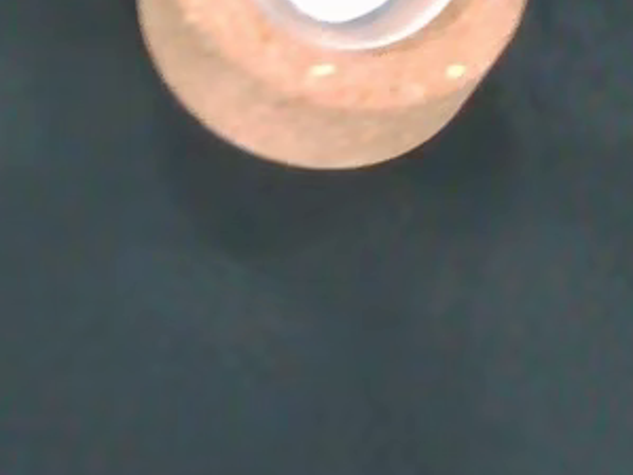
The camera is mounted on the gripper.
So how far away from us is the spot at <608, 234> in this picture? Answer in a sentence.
The spot at <608, 234> sits 0.290 m from the camera.
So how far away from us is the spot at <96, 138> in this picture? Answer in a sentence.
The spot at <96, 138> sits 0.268 m from the camera.
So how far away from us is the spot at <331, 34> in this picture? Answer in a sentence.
The spot at <331, 34> sits 0.256 m from the camera.
